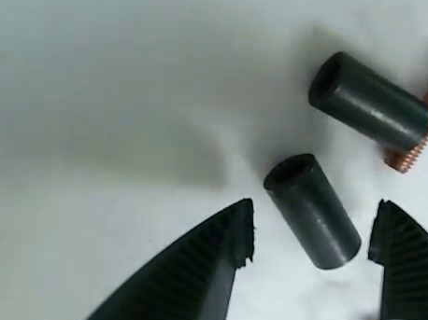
Q1. Teleop here, how wide is the black sleeve at pixel (317,212) so I can set the jaws in cm?
A1. 2

Q2. depth from camera for the black sleeve at pixel (317,212)
I need it in cm.
A2. 14

Q3. Looking at this picture, how long is the black sleeve at pixel (317,212) in cm?
A3. 4

